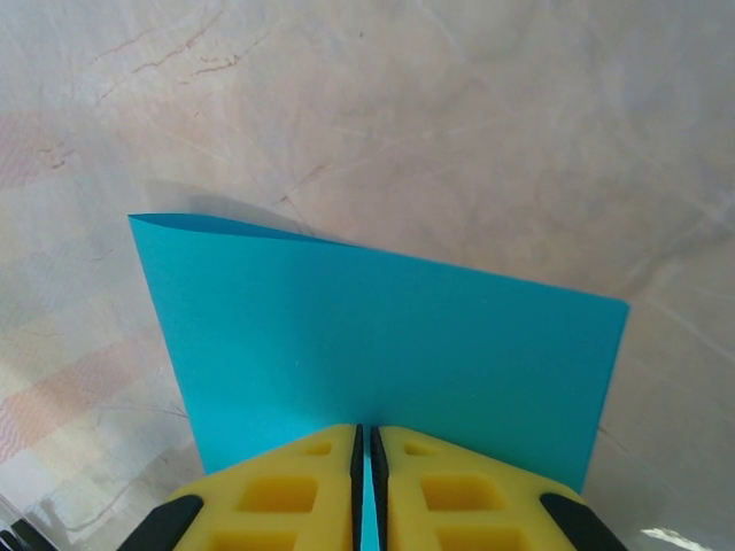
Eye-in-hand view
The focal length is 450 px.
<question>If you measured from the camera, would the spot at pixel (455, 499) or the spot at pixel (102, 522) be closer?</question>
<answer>spot at pixel (455, 499)</answer>
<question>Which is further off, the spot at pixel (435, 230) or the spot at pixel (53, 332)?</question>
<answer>spot at pixel (53, 332)</answer>
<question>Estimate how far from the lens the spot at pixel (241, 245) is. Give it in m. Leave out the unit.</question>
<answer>0.09</answer>
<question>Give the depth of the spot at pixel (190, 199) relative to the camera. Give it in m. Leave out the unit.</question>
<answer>0.09</answer>
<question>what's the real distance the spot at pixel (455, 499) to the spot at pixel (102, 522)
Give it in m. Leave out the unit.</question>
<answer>0.28</answer>
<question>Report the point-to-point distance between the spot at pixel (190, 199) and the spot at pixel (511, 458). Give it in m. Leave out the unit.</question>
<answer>0.08</answer>
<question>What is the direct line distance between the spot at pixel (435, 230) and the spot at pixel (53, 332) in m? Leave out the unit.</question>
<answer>0.17</answer>
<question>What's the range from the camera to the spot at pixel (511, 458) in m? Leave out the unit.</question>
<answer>0.07</answer>
